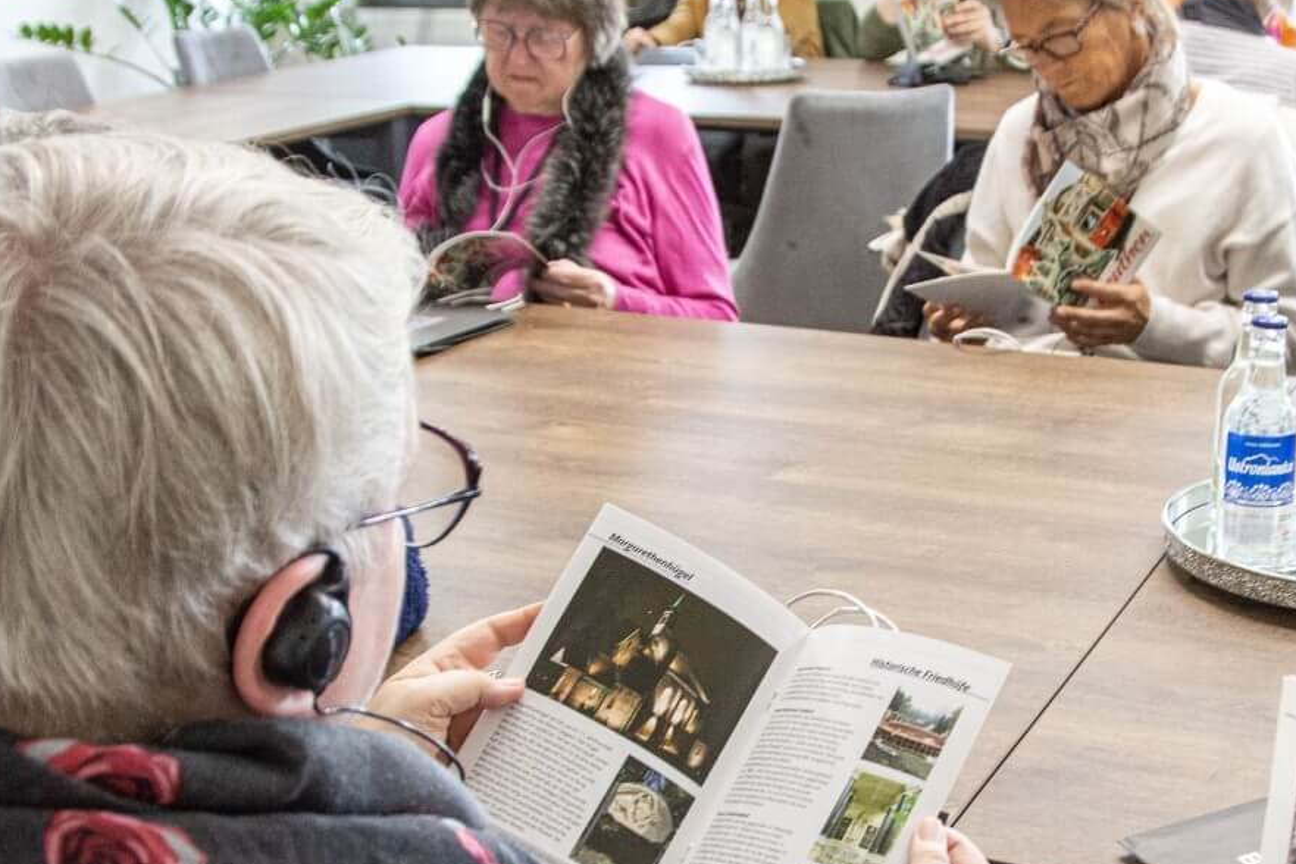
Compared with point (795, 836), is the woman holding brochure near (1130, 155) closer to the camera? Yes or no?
No
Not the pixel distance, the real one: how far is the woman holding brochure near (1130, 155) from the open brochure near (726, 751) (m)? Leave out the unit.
1.42
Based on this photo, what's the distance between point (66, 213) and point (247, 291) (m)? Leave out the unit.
0.09
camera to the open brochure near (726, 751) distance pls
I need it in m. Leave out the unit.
1.83
